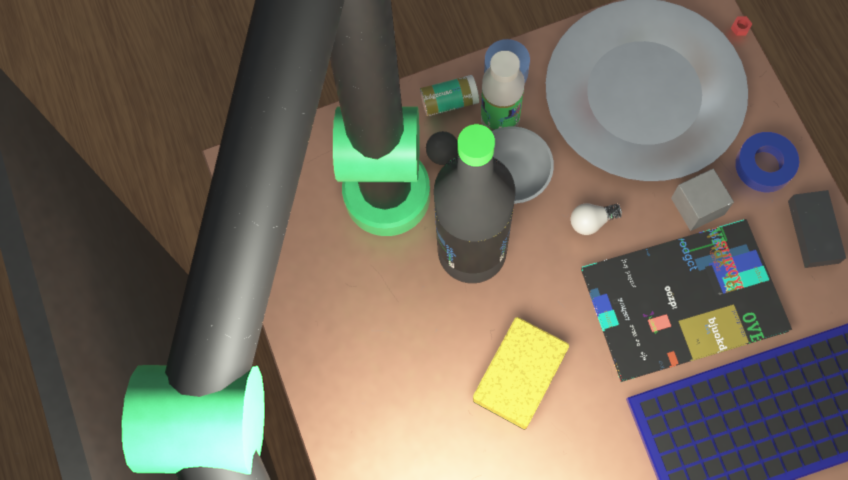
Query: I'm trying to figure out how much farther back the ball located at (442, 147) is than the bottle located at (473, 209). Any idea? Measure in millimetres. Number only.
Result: 208
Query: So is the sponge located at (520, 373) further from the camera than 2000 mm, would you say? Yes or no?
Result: no
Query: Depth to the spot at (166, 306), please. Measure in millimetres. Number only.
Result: 1284
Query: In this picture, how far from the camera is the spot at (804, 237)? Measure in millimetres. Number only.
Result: 1106
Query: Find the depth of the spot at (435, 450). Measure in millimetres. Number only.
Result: 1070
